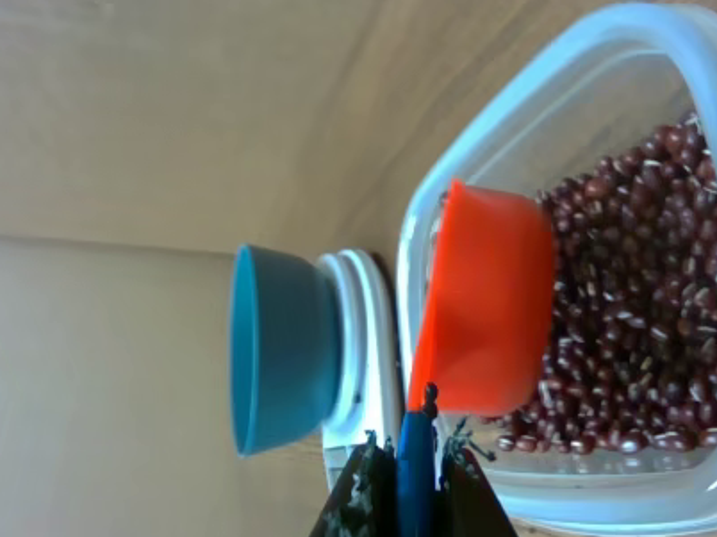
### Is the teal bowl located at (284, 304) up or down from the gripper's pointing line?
down

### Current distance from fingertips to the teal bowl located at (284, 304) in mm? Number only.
327

